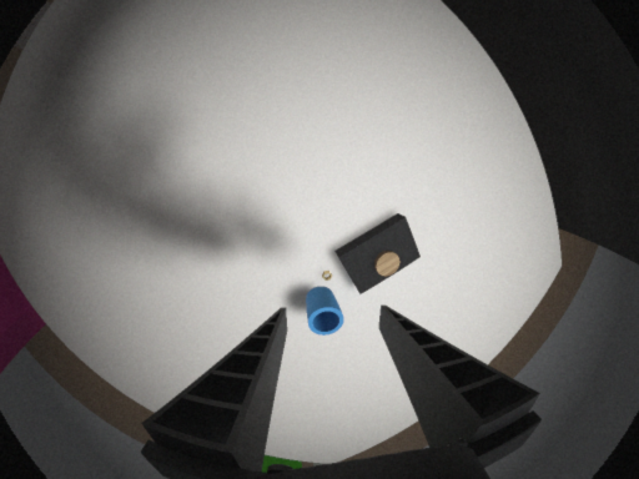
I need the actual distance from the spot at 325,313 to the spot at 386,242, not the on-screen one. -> 0.103 metres
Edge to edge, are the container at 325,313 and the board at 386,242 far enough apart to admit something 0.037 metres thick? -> No
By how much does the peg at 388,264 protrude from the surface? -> 0.006 metres
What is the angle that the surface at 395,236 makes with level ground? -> 0 deg
